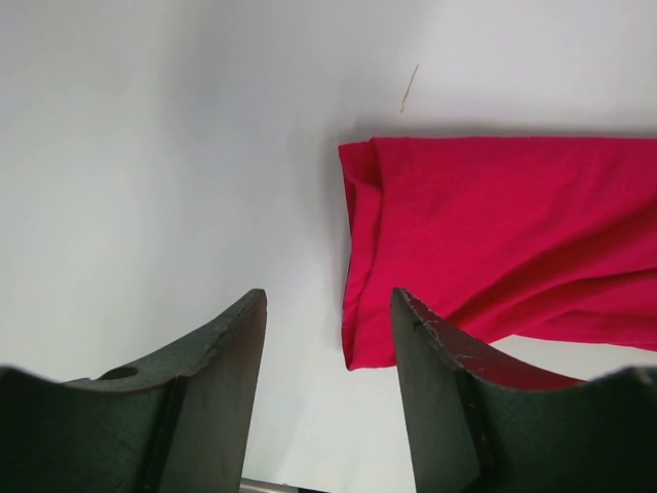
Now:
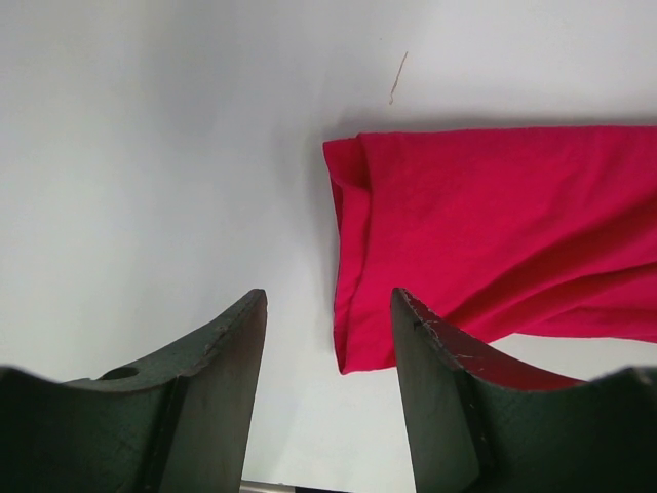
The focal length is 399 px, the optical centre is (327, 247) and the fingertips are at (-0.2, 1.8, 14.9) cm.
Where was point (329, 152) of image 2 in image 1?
[343, 154]
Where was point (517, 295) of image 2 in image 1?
[518, 295]
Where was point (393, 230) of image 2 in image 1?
[402, 228]
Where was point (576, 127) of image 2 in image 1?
[574, 138]
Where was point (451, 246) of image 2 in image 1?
[456, 245]
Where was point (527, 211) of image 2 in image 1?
[528, 214]
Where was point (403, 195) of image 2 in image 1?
[412, 195]
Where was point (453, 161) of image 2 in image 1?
[459, 165]
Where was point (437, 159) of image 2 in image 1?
[444, 163]
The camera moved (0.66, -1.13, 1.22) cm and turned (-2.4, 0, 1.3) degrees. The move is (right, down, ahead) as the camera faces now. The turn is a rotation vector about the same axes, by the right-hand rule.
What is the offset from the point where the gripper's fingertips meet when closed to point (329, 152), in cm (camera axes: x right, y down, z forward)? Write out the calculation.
In image 1: (343, 154)
Lens distortion: small
With the camera's turn undone = (343, 154) rotated by (2.4, 0, -1.3) degrees = (341, 136)
Disparity in y = 136 - 152 = -16 px
Pixels from centre = 136 - 247 = -111 px
Depth = (focal length · move down - pixels from centre · move ahead) / disparity = (399 · (-1.13) - (-111) · 1.22) / (-16) = (-450.87 - (-135.42)) / (-16) = -315.45 / (-16) = 19.7 cm
Right of the camera = (x - centre x) · depth / focal length = (329 - 327) · 19.7 / 399 = 0.1 cm
Down from the camera = (y - centre y) · depth / focal length = (152 - 247) · 19.7 / 399 = -4.7 cm
From the fingertips = (right, down, depth) - fingertips = (0.1, -4.7, 19.7) - (-0.2, 1.8, 14.9) = (0.3, -6.5, 4.8) cm
Between the fingers? no
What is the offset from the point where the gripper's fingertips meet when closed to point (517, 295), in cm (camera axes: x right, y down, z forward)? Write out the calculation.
In image 1: (518, 295)
Lens distortion: small
With the camera's turn undone = (518, 295) rotated by (2.4, 0, -1.3) degrees = (518, 274)
Disparity in y = 274 - 295 = -21 px
Pixels from centre = 274 - 247 = 27 px
Depth = (focal length · move down - pixels from centre · move ahead) / disparity = (399 · (-1.13) - 27 · 1.22) / (-21) = (-450.87 - 32.94) / (-21) = -483.81 / (-21) = 23.0 cm
Right of the camera ≈ 11.1 cm
Down from the camera ≈ 2.8 cm
From the fingertips = (right, down, depth) - fingertips = (11.1, 2.8, 23.0) - (-0.2, 1.8, 14.9) = (11.3, 1.0, 8.1) cm
Between the fingers? no
